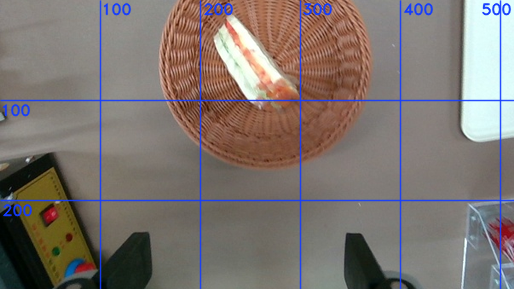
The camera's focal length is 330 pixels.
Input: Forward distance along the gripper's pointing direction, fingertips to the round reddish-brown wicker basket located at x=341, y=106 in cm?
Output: ~33.7 cm
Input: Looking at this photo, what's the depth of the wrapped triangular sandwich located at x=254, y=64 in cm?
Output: ~40.4 cm
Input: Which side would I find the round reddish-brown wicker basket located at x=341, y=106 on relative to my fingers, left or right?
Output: right
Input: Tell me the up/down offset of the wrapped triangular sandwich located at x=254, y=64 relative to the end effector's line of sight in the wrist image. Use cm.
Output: up by 9.3 cm
